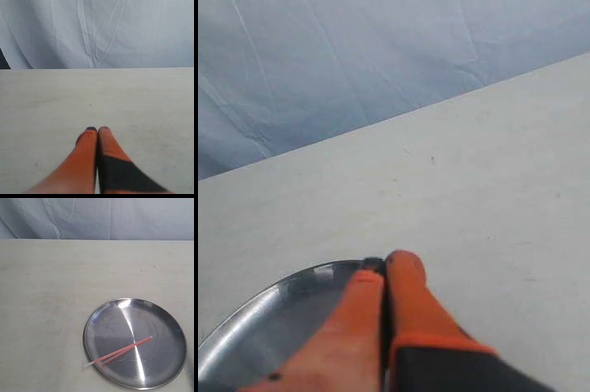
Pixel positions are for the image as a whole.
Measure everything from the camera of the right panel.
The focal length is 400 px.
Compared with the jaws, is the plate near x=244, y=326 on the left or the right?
left
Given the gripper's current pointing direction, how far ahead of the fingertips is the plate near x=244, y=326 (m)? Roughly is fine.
0.23 meters
